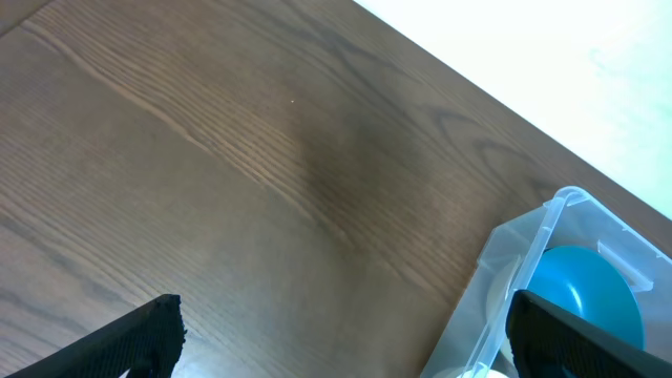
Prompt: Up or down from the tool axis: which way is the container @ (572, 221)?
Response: down

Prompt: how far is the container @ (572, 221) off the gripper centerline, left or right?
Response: 28.3 cm to the right

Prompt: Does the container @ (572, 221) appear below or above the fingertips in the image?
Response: above

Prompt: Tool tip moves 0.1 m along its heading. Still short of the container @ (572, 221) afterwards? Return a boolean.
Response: true

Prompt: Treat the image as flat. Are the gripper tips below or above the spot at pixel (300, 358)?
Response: above

